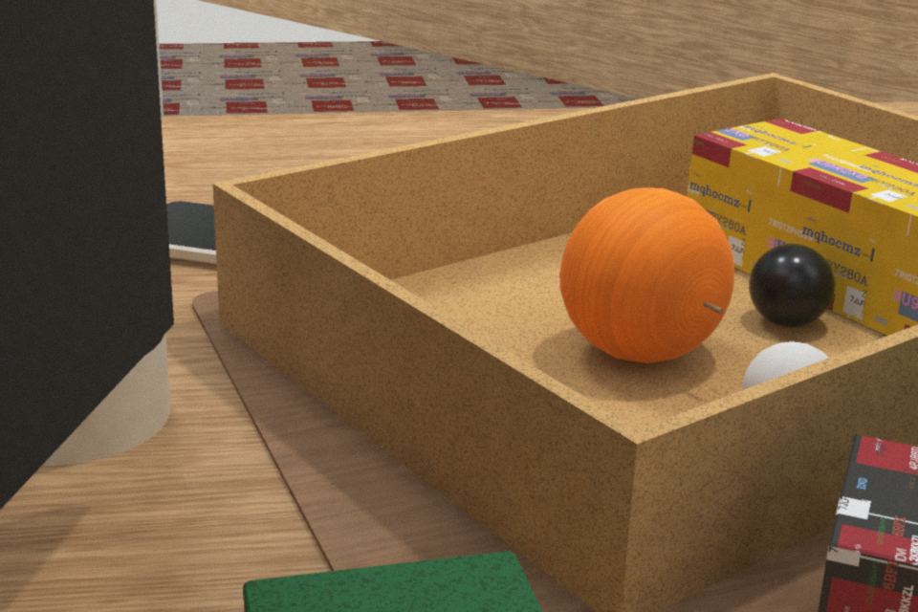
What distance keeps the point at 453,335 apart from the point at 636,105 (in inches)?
13.14

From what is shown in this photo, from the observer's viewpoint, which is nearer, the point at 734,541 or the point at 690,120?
the point at 734,541

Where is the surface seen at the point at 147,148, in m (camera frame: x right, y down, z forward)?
(-0.112, -0.057, 0.501)

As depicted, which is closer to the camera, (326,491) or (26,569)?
(26,569)

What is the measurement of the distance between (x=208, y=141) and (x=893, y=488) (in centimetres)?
64.0

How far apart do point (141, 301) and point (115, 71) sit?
0.088m

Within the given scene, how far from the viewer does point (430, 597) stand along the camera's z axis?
439 millimetres

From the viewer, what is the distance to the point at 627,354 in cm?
64.8

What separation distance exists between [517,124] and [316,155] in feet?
0.745

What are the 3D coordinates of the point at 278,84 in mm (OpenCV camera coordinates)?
(-588, -722, 4532)

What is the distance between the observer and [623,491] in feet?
1.536

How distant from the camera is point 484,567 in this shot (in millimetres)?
454

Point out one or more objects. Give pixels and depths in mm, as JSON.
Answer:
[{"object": "ball", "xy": [792, 285], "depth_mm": 688}]

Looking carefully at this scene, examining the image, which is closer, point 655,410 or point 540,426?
point 540,426

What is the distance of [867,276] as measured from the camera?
0.706m

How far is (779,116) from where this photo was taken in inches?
35.00

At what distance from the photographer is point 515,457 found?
20.32 inches

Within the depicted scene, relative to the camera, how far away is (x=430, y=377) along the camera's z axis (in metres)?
0.552
